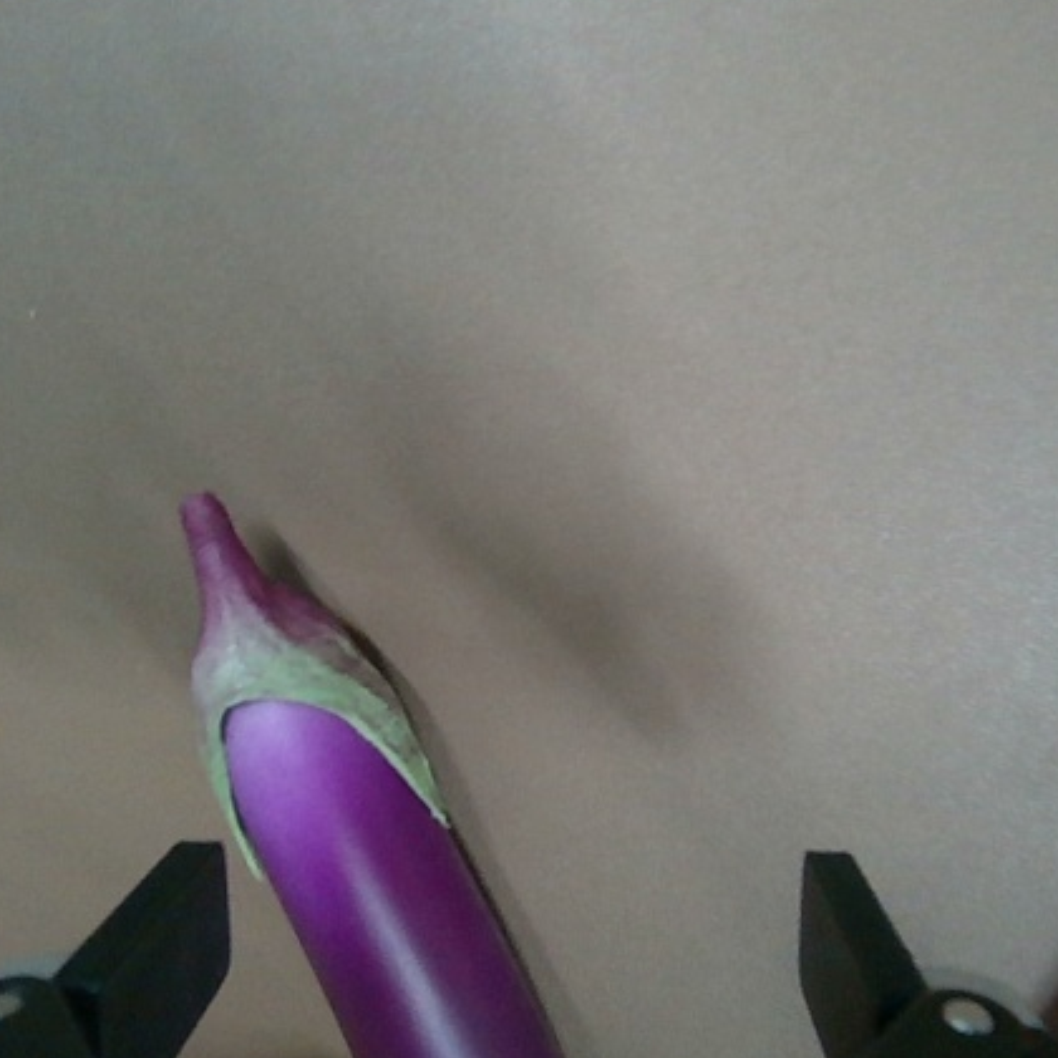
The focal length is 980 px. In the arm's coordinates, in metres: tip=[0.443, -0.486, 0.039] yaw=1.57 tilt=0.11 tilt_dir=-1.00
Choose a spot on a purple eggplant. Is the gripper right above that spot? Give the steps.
Purple eggplant: pixel (371, 905)
Going straight down, the gripper lands at: (550, 795)
Offset right in the image ≈ -0.028 m
Offset up in the image ≈ -0.005 m
Image right, in the arm's axes = (cos(yaw), sin(yaw)) = (cos(1.57), sin(1.57)) = (0.001, 1.000)
Image up, in the arm's axes = (-sin(yaw), cos(yaw)) = (-1.000, 0.001)
Move = offset right × image right + offset up × image up = -0.028 × (0.001, 1.000) + (-0.005) × (-1.000, 0.001) = (0.005, -0.028) m
Target = tip + move = (0.443, -0.486) + (0.005, -0.028) = (0.448, -0.514) m
Distance to move = √(0.005² + (-0.028)²) = 0.028 m
Lined up (within 0.02 m)? 0.028 ≥ 0.02, so no
